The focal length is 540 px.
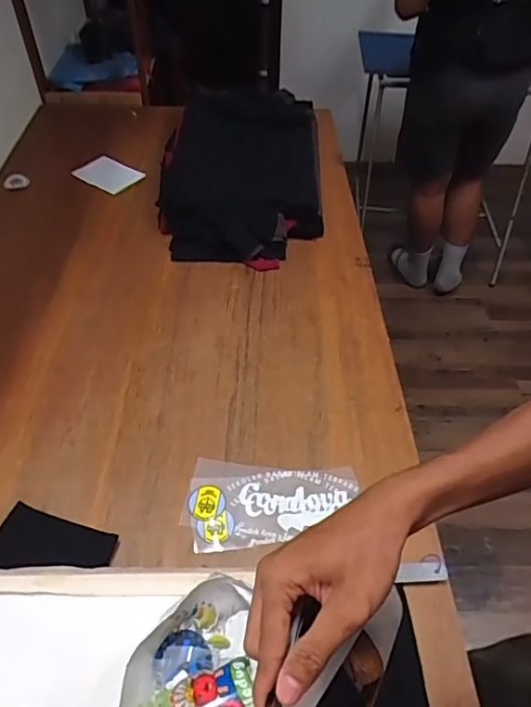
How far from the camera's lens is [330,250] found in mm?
1212

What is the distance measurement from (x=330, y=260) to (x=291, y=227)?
4.39 inches

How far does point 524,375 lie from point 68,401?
1718 millimetres

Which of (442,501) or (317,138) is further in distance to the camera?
(317,138)

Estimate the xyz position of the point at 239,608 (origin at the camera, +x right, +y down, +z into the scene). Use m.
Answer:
(-0.024, 0.242, 0.509)

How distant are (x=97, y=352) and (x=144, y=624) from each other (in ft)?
1.81

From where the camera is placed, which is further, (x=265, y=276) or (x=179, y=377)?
(x=265, y=276)

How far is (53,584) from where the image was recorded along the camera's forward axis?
53.4 centimetres

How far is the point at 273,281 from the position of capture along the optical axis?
1.10 m

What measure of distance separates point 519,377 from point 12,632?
75.61 inches

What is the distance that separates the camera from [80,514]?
2.496 ft

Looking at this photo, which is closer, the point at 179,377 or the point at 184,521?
the point at 184,521

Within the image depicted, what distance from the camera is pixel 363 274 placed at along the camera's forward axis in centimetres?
114.1

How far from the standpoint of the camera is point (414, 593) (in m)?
0.70

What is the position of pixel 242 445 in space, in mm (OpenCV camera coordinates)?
(-36, 145, 841)

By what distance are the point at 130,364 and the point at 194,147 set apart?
65.3 cm

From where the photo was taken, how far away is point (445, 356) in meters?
2.05

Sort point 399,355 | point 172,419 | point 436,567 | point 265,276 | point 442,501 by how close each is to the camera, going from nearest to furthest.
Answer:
1. point 442,501
2. point 436,567
3. point 172,419
4. point 265,276
5. point 399,355

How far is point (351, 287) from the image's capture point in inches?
43.81

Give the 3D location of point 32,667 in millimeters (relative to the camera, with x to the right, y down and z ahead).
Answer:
(-213, 288, 491)

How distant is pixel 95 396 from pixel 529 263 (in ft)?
7.26

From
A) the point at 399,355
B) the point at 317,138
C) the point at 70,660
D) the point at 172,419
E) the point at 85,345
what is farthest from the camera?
the point at 399,355

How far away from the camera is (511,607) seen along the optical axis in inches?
56.92
